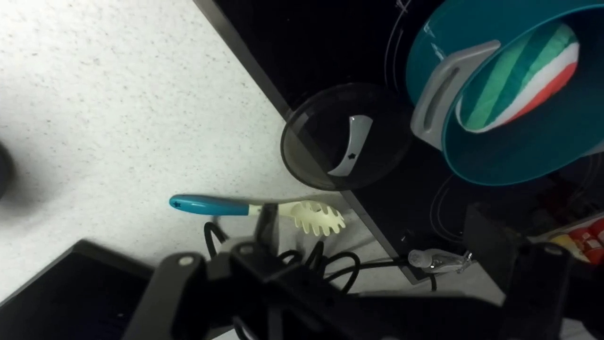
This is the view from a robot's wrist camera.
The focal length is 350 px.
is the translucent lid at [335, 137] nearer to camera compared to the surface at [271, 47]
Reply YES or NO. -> NO
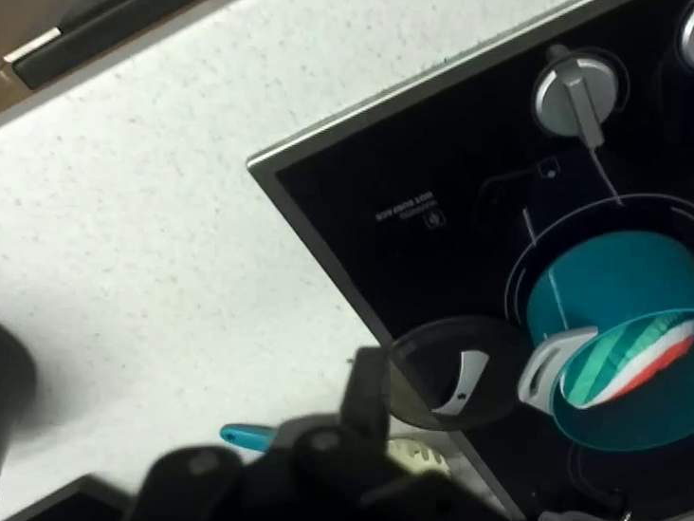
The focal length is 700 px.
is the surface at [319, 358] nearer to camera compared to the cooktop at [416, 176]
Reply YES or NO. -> NO
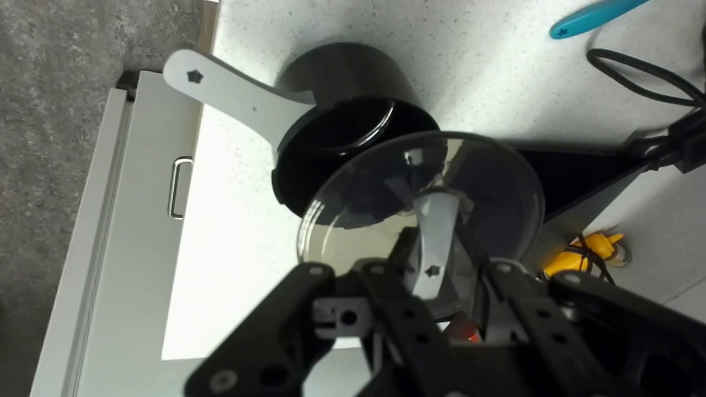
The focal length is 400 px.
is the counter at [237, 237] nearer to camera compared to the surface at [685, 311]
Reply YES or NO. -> YES
